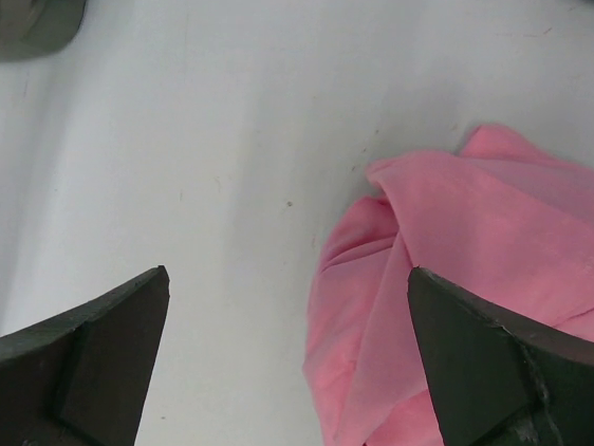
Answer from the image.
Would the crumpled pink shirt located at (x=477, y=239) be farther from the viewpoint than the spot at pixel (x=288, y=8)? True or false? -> False.
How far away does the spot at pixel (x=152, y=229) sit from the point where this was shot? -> That's 37.3 centimetres.
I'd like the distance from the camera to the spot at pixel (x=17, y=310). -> Depth: 42.7 centimetres.
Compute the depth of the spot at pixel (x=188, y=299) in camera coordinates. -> 35.4 centimetres, roughly.
